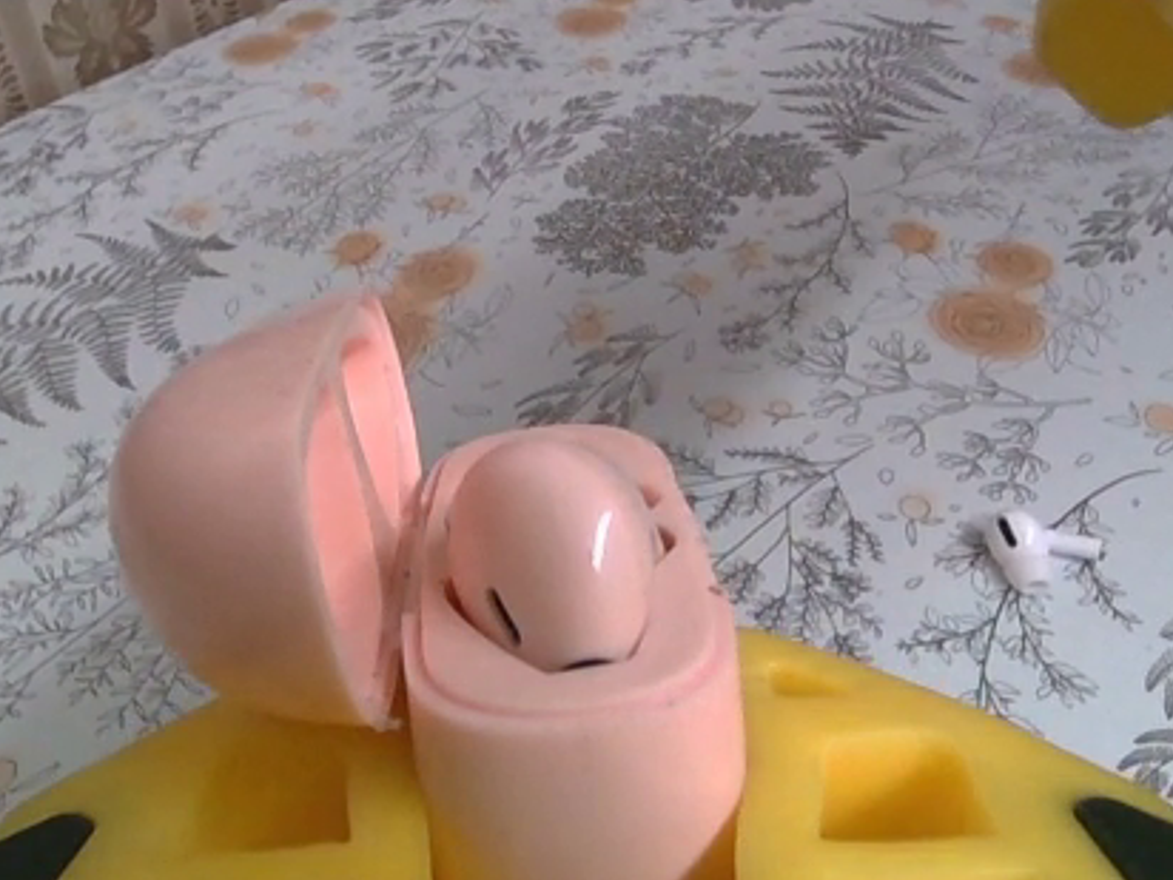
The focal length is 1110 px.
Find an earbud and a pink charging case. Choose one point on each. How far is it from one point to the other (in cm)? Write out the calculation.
Earbud: pixel (559, 576), depth ~ 6.2 cm
Pink charging case: pixel (254, 505), depth ~ 5.9 cm
Offset across the image ~ 1.7 cm
Depth offset = 6.2 - 5.9 = 0.3 cm
Distance = sqrt(offset across the image**2 + depth offset**2) = sqrt(1.7**2 + 0.3**2) = 1.7 cm
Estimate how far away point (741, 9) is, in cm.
62.4
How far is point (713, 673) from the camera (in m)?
0.062
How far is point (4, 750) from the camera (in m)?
0.273
